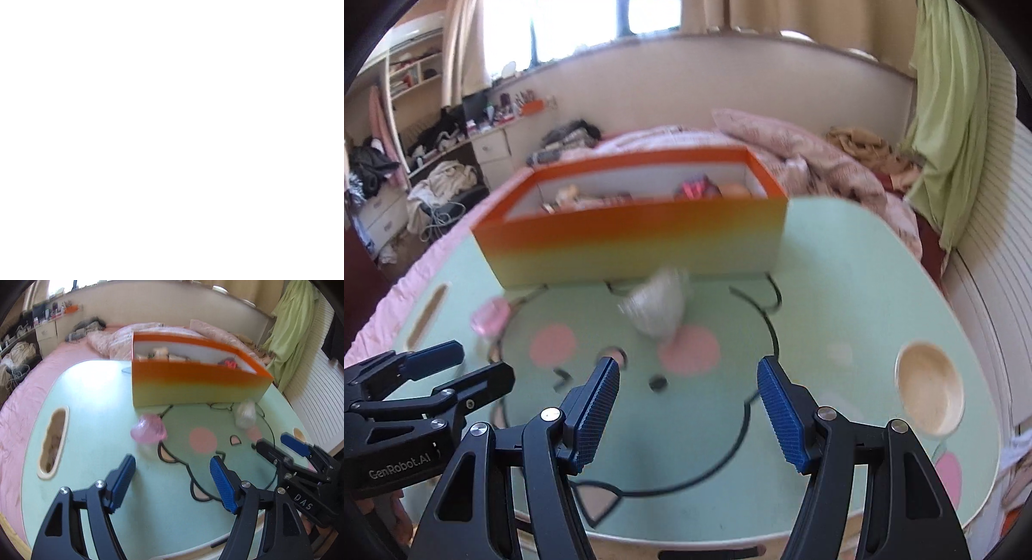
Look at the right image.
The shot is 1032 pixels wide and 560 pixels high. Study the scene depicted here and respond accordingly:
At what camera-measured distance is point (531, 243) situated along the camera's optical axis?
0.168m

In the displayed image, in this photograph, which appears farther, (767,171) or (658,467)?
(767,171)

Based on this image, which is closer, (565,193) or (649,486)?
(649,486)

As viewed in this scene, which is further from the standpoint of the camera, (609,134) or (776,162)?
(609,134)

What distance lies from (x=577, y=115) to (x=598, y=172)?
4.587 feet

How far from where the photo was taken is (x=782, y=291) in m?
0.190

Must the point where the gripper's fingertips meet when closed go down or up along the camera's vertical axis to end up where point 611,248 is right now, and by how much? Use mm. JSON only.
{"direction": "up", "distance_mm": 67}

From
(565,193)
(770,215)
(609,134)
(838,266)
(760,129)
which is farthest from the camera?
(609,134)

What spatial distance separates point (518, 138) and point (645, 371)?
59.68 inches

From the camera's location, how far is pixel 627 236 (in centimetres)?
16.9

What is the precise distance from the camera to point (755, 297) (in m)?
0.186

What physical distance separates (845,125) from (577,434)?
1.329 m

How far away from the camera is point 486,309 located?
0.164 m

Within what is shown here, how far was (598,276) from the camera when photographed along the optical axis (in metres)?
0.195

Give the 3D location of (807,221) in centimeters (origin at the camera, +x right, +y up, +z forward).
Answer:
(12.9, 7.7, 25.8)

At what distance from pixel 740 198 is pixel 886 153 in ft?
3.008

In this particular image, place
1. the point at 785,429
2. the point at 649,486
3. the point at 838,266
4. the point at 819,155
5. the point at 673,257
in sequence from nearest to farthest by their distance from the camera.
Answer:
1. the point at 785,429
2. the point at 649,486
3. the point at 673,257
4. the point at 838,266
5. the point at 819,155

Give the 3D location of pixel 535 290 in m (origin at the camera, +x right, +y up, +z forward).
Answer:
(-0.131, 0.003, 0.200)

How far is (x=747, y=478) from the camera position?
0.104 m

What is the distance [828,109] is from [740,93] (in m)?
0.403

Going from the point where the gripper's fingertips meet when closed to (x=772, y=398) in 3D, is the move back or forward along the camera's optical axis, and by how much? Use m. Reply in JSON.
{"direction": "back", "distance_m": 0.036}

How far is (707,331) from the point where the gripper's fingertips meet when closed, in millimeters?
42

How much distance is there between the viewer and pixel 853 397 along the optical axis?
0.127m

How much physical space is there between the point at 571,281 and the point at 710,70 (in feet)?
3.974

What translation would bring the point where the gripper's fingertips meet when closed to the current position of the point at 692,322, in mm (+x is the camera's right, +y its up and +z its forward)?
(1, 17, 44)

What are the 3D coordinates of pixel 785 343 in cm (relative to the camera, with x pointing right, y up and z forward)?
(6.1, -3.2, 15.8)

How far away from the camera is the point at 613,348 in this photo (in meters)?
0.161
